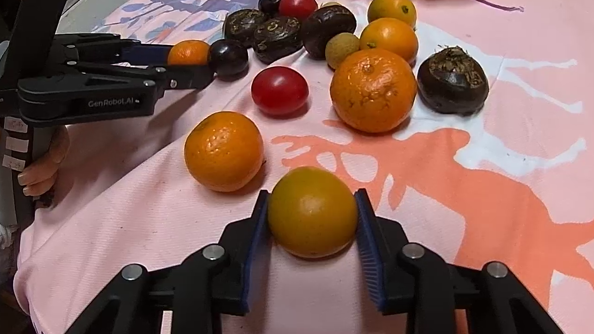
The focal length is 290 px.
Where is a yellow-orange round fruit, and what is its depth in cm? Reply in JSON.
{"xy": [313, 211], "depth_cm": 9.8}
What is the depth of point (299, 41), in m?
0.203
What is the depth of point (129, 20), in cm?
36.4
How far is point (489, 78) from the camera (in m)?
0.163
